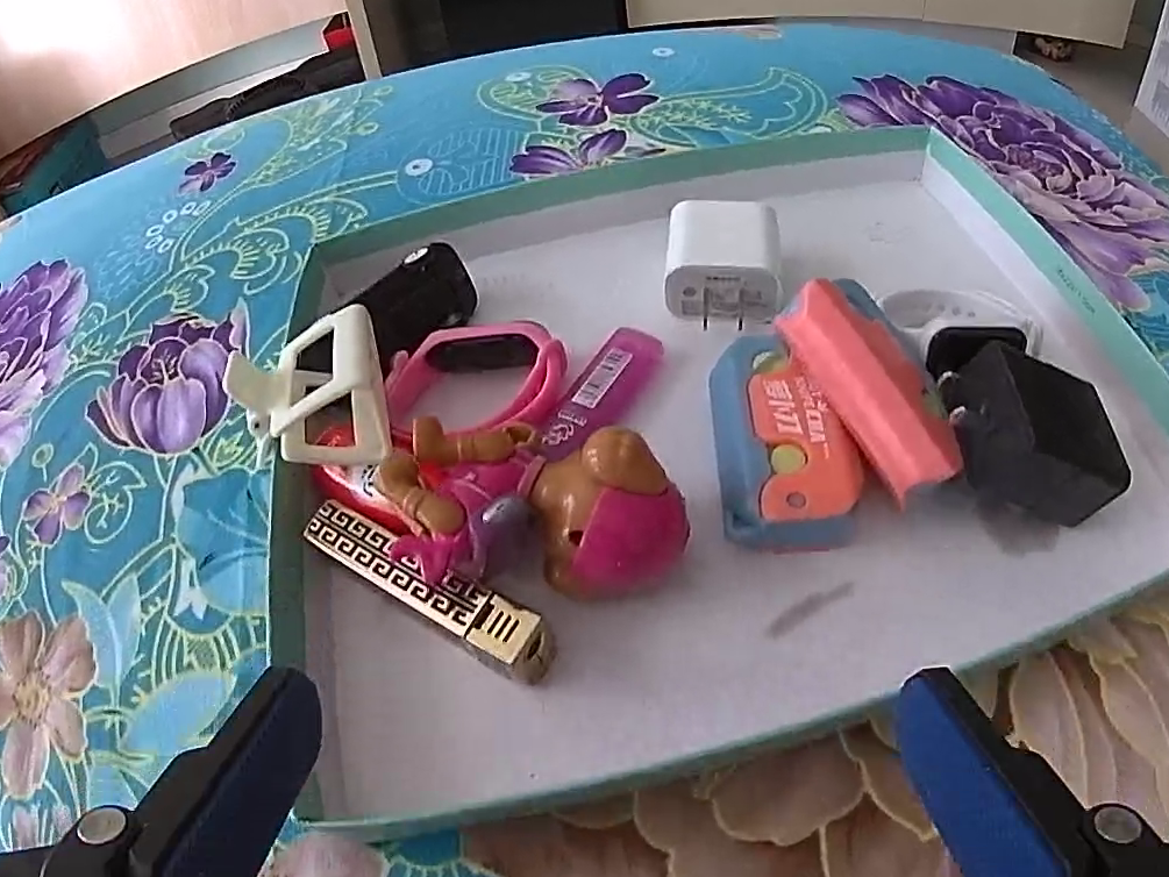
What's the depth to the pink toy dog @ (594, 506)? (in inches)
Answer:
6.9
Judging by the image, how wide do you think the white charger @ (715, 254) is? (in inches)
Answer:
1.6
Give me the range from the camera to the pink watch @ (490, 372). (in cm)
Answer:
25.3
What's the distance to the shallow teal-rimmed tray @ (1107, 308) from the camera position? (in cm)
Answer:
21.0
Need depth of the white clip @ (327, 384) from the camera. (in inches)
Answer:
7.6
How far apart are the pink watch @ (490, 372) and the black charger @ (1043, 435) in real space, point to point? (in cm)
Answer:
18.3
